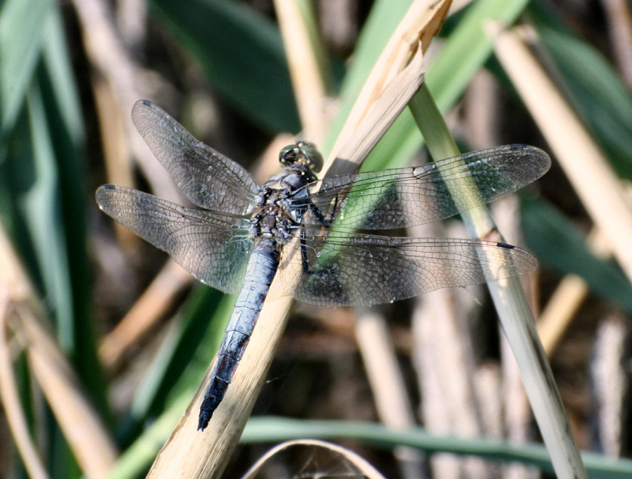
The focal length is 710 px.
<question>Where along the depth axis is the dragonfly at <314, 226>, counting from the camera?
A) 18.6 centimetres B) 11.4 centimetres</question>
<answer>B)</answer>
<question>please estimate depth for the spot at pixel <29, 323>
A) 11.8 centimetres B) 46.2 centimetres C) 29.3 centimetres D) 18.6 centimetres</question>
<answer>A)</answer>
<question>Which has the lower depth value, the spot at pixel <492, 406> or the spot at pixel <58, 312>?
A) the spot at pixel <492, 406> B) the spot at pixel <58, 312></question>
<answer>B)</answer>
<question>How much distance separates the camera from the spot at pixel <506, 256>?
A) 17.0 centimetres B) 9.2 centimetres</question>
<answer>B)</answer>
